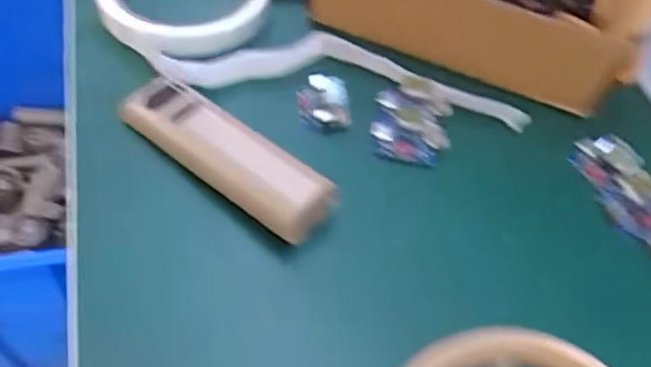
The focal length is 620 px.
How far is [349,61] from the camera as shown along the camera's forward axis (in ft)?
1.086

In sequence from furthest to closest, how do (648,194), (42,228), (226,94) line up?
(42,228) > (226,94) > (648,194)

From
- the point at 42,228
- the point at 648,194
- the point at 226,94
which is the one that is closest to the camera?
the point at 648,194

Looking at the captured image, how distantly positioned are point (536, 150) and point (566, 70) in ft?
0.145

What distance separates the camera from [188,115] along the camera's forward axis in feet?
0.922

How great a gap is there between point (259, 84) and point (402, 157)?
8.6 centimetres

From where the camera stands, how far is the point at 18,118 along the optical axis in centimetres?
103.0

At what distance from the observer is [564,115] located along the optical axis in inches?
12.73

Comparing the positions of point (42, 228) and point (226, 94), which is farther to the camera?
point (42, 228)

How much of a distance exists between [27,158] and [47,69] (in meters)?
0.156

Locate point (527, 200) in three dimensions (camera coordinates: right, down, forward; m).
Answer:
(0.095, 0.008, 0.293)

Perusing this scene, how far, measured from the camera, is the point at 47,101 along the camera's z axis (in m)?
1.032

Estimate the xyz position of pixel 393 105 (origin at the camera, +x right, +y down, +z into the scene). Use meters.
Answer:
(0.034, -0.039, 0.313)

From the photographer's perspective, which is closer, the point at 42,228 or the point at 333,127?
the point at 333,127

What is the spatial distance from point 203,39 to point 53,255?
0.425 m

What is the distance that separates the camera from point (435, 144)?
0.976 feet

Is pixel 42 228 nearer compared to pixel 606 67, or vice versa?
pixel 606 67

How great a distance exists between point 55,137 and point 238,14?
83.3 centimetres

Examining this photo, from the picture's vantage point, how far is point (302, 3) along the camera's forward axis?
357mm

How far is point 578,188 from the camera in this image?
0.968 feet

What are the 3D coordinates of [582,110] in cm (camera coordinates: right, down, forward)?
(13.4, -3.8, 32.6)

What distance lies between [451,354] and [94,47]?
0.274m

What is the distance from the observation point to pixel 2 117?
40.32 inches
